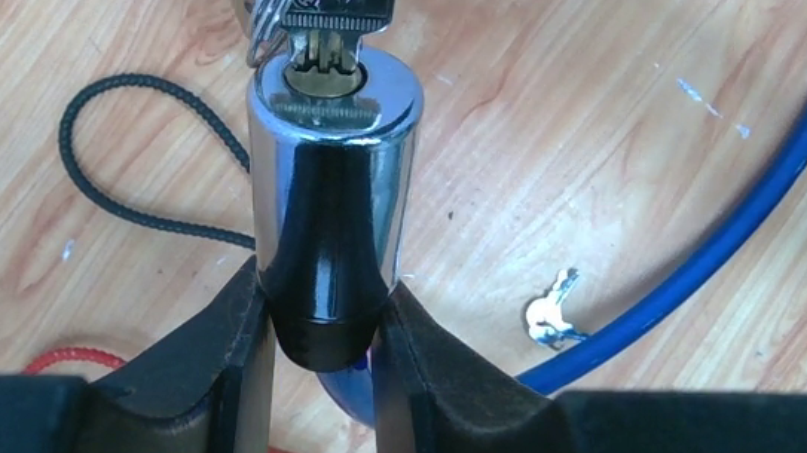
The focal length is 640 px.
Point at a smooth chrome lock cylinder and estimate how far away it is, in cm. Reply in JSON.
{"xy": [333, 141], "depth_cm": 8.4}
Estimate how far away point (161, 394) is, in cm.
7.3
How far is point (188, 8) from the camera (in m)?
0.282
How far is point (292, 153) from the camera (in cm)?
8.6
